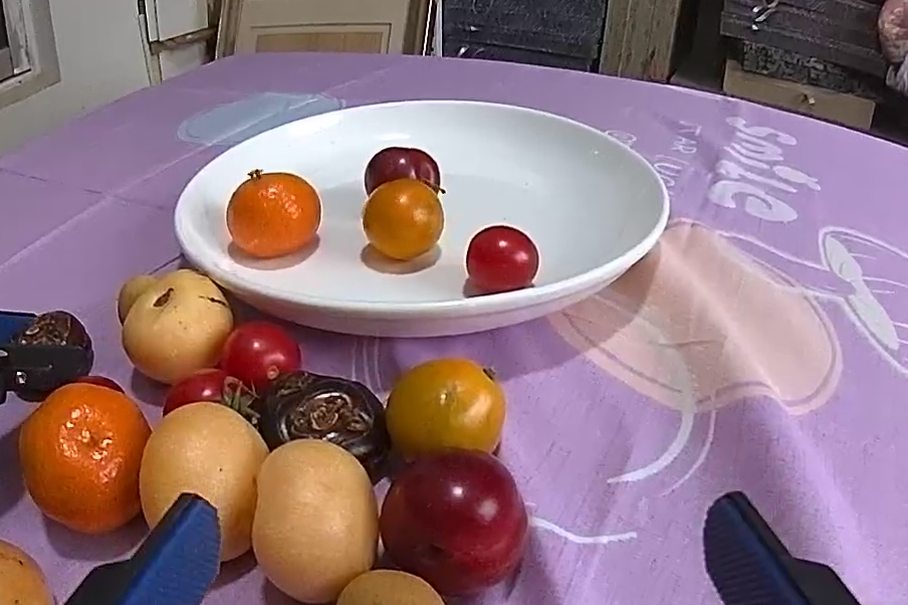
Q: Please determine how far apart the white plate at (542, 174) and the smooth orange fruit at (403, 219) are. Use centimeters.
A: 13.7 centimeters
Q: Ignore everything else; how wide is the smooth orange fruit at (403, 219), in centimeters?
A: 3.7 centimeters
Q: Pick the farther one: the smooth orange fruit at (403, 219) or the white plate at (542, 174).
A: the white plate
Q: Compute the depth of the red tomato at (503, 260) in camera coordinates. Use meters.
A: 0.257 meters
